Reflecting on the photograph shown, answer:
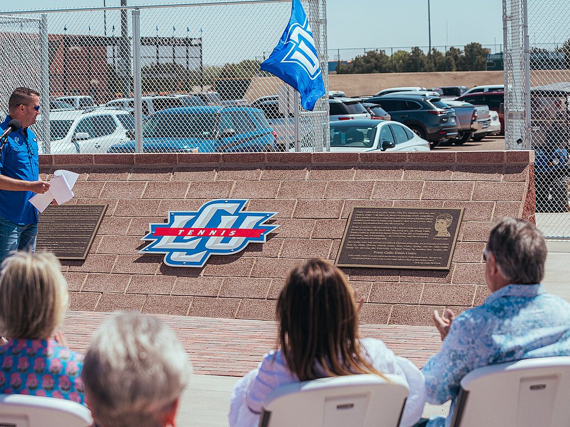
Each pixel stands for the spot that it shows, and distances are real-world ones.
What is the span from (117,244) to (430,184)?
3.17 metres

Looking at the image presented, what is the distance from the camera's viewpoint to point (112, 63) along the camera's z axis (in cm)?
1097

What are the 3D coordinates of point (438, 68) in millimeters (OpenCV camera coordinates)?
(10520, -9995, 56989)

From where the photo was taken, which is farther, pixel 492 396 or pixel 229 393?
pixel 229 393

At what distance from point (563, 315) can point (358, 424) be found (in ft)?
3.20

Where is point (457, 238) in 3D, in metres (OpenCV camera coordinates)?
(1.55, 0.22, 7.42)

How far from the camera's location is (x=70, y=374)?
9.86 feet

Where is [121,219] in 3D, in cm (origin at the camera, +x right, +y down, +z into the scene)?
(-171, 6, 851)

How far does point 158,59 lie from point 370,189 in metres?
3.79

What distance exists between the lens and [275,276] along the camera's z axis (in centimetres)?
757

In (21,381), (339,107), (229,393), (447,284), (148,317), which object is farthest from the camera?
(339,107)

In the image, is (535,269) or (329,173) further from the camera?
(329,173)

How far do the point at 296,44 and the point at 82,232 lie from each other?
308 centimetres

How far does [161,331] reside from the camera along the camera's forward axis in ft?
6.69

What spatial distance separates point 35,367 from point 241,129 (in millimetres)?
7531

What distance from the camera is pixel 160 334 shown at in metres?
2.03

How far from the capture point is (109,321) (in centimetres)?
209

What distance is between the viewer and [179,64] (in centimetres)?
1046

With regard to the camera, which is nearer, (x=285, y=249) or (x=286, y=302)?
(x=286, y=302)

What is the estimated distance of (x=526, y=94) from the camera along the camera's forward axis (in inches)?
397

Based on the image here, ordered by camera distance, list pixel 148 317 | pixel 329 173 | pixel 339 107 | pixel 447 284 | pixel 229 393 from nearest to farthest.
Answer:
pixel 148 317 → pixel 229 393 → pixel 447 284 → pixel 329 173 → pixel 339 107

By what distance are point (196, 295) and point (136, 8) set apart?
4153 mm

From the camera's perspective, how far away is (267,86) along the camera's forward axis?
1015 centimetres
